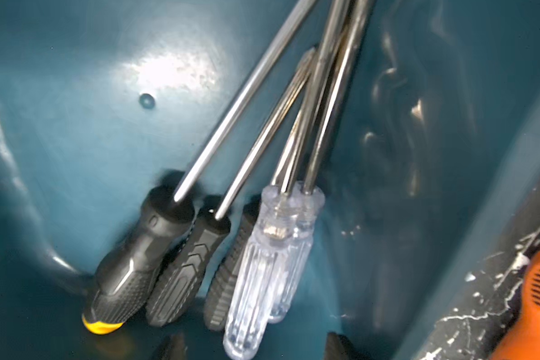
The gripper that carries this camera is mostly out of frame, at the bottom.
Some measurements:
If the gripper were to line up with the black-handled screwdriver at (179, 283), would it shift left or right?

For the black-handled screwdriver at (179, 283), it's left.

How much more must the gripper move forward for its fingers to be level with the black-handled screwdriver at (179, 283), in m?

About 0.040 m along the axis.

